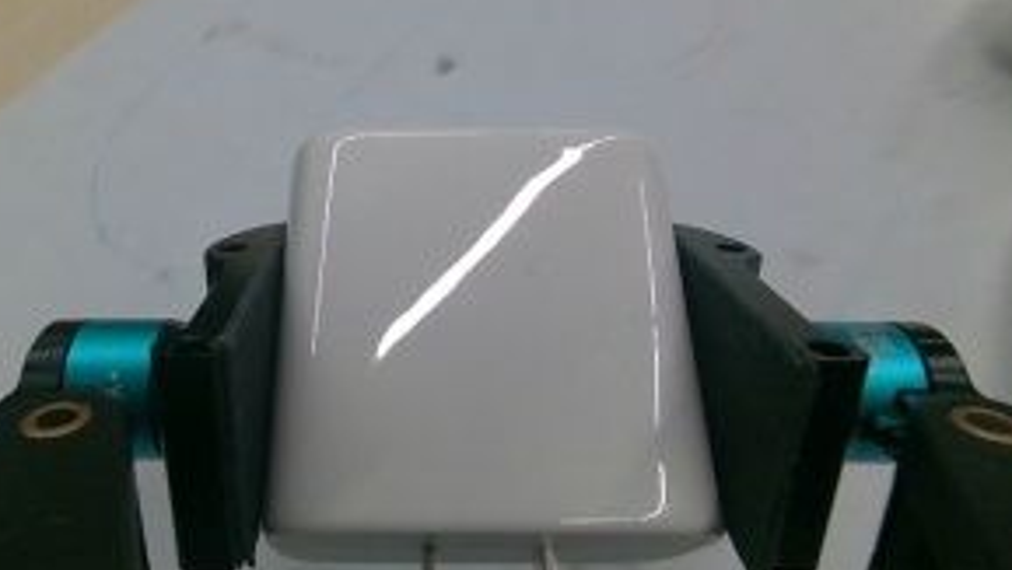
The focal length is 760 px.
[request] Would the white charger near (491, 421) go between two walls 20 mm apart? Answer in JSON.
[reply] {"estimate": false}
[request] What's the z-distance of the white charger near (491, 421) from the camera in millimeters? Answer in JSON.
[reply] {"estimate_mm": 88}
